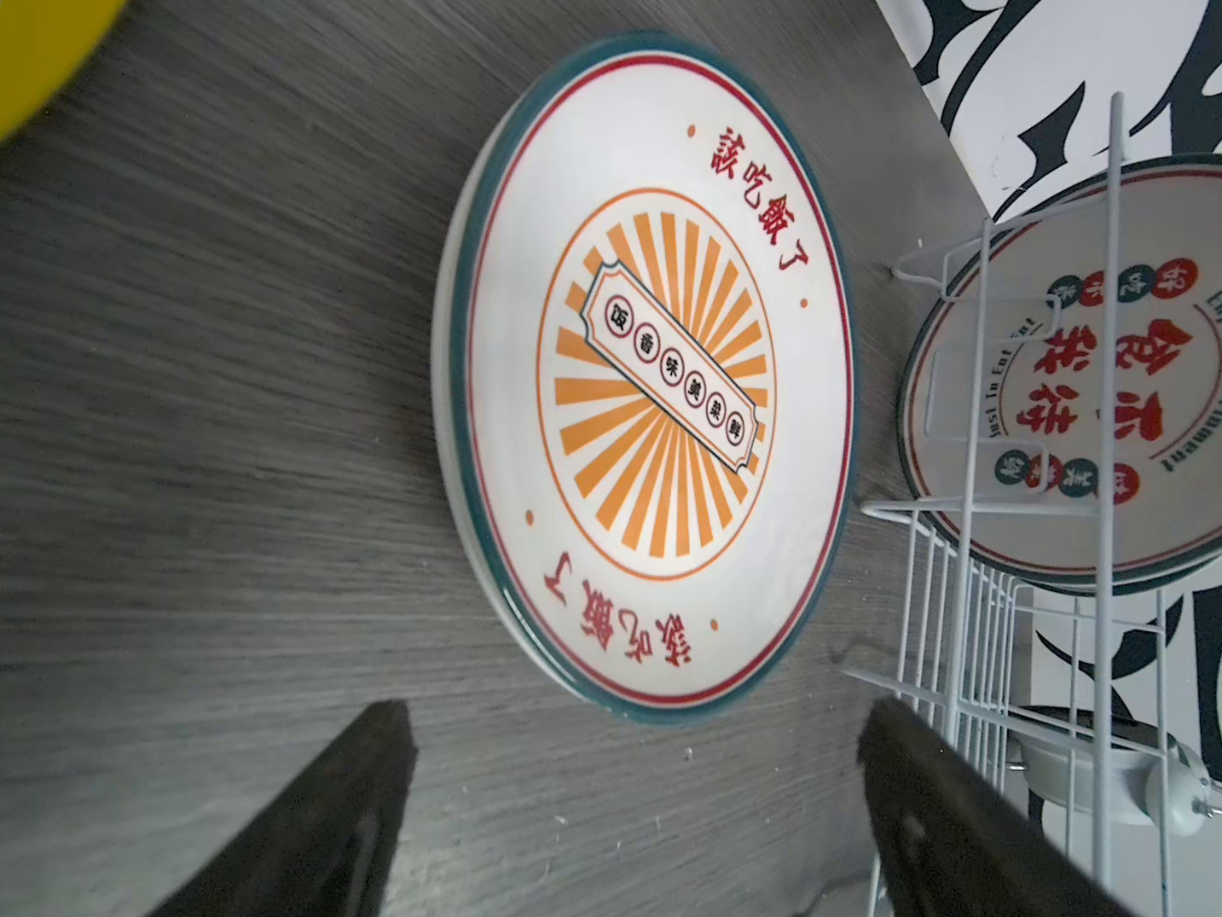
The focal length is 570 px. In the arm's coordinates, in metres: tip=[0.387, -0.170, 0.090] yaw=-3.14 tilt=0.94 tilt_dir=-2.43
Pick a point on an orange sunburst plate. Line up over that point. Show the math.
Orange sunburst plate: at (651, 381)
Where the gripper would land: (626, 735)
Offset right in the image ≈ 0.071 m
Offset up in the image ≈ 0.068 m
Image right, in the arm's axes = (cos(yaw), sin(yaw)) = (cos(-3.14), sin(-3.14)) = (-1.000, -0.002)
Image up, in the arm's axes = (-sin(yaw), cos(yaw)) = (0.002, -1.000)
Move = offset right · image right + offset up · image up = 0.071 · (-1.000, -0.002) + 0.068 · (0.002, -1.000) = (-0.071, -0.068) m
Goal = tip + move = (0.387, -0.170) + (-0.071, -0.068) = (0.316, -0.238) m
Length of the move = √((-0.071)² + (-0.068)²) = 0.098 m
Lined up to begin with (within 0.02 m)? 0.098 ≥ 0.02, so no
